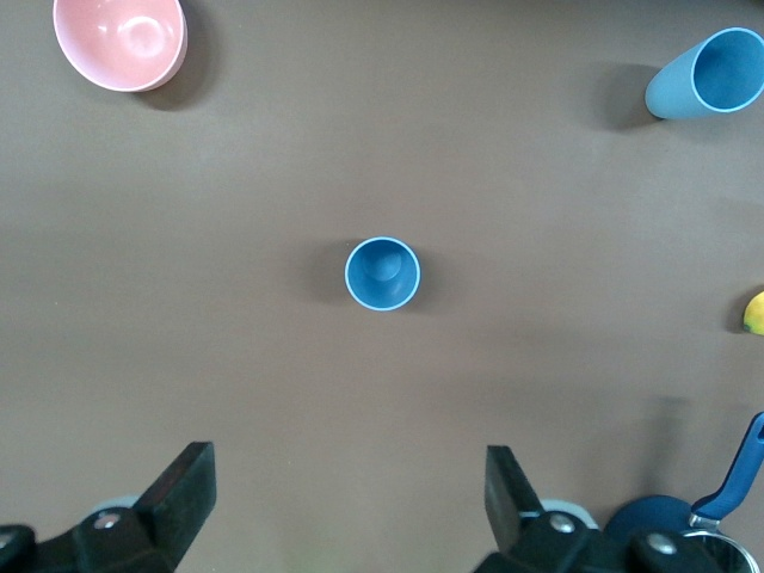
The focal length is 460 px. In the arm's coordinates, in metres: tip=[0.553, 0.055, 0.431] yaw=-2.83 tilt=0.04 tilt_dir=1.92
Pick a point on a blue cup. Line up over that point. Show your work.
Blue cup: at (383, 273)
Where the gripper would land: (372, 288)
Gap right in the picture ≈ 0.014 m
Gap up in the picture ≈ 0.012 m
Picture right, in the arm's axes = (cos(yaw), sin(yaw)) = (cos(-2.83), sin(-2.83)) = (-0.952, -0.307)
Picture up, in the arm's axes = (-sin(yaw), cos(yaw)) = (0.307, -0.952)
Move = gap right × picture right + gap up × picture up = 0.014 × (-0.952, -0.307) + 0.012 × (0.307, -0.952) = (-0.010, -0.016) m
Target = tip + move = (0.553, 0.055) + (-0.010, -0.016) = (0.543, 0.039) m
Distance to move = √((-0.010)² + (-0.016)²) = 0.019 m
Lined up to begin with (within 0.02 m)? 0.019 < 0.02, so yes
